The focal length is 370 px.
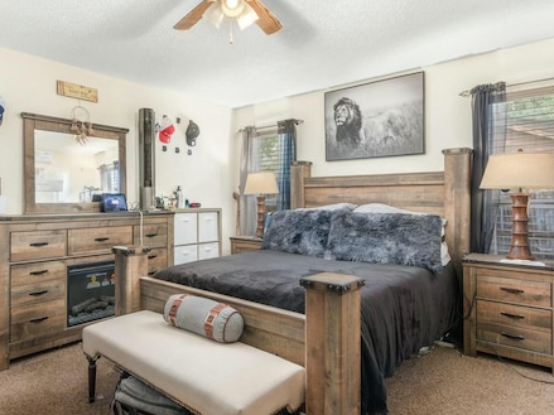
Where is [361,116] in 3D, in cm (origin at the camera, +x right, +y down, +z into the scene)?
(87, -96, 403)

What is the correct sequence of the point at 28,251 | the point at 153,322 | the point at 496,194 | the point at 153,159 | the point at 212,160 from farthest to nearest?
the point at 212,160, the point at 153,159, the point at 496,194, the point at 28,251, the point at 153,322

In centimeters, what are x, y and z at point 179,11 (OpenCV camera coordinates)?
(-68, -135, 249)

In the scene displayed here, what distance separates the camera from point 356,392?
1568 millimetres

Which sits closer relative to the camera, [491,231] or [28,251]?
[28,251]

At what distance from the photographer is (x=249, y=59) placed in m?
3.39

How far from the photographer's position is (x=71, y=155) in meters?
3.40

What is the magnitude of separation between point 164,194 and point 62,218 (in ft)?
4.79

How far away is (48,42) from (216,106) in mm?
2340

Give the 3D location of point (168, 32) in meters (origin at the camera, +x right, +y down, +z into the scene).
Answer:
(-0.85, -1.36, 2.78)

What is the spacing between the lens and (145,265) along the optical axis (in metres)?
2.54

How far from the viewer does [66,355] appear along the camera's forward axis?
283 centimetres

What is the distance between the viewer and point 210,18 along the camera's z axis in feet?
6.98

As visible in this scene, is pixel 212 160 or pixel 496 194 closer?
pixel 496 194

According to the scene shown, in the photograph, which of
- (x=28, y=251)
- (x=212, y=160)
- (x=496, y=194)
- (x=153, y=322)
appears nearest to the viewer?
(x=153, y=322)

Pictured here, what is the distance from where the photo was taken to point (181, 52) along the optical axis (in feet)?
10.4

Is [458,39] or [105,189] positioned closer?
[458,39]

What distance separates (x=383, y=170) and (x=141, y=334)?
114 inches

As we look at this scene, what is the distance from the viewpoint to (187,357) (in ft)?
5.33

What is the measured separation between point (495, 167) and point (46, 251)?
3538mm

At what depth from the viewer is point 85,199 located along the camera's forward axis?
3510 millimetres

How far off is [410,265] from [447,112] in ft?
5.33

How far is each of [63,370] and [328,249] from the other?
2.23 m
